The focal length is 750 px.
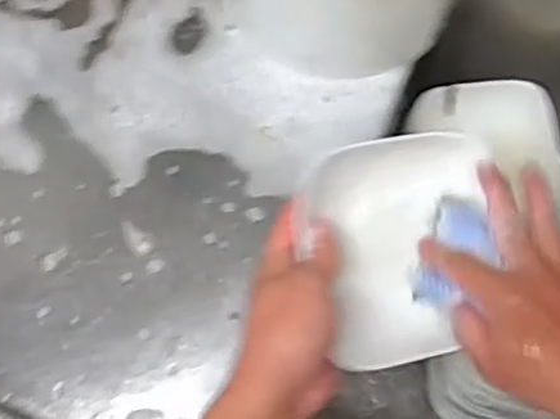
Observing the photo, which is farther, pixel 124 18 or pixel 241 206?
pixel 124 18

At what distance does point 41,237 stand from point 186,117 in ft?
0.488

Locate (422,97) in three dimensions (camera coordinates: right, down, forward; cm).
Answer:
(15.2, -12.0, 79.6)

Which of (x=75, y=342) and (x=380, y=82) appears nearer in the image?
(x=75, y=342)

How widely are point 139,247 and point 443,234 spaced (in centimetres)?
22.9

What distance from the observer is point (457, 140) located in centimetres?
53.1

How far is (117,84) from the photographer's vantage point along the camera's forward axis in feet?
2.070

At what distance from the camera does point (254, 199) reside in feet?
1.946

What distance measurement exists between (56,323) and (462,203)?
0.311 metres

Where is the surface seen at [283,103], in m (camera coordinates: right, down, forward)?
(0.003, -0.087, 0.617)

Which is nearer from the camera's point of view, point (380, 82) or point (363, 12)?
point (363, 12)

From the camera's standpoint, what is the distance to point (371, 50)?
60.9 cm

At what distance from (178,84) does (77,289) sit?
189 mm

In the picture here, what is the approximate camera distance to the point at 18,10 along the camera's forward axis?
66.0 centimetres

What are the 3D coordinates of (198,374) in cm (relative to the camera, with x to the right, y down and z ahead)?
(-5.9, 12.0, 54.7)

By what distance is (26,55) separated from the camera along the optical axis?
640mm

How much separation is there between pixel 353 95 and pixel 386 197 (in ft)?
0.396

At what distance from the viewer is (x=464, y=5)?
77.4 centimetres

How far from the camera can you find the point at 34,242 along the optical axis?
58.3cm

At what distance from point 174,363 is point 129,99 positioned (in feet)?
0.731

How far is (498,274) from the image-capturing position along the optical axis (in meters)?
0.474
